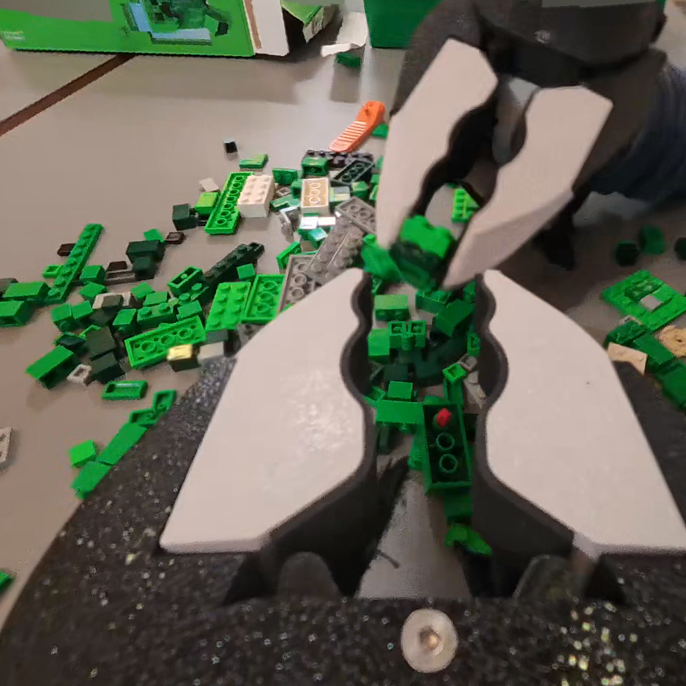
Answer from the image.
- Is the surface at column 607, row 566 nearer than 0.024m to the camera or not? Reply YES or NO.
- NO
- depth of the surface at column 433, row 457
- 17.2cm
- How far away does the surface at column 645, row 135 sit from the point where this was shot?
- 22.5cm
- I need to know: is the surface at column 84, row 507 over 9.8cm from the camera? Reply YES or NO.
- NO
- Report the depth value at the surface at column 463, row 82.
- 16.5cm
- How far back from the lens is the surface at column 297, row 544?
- 6.9cm
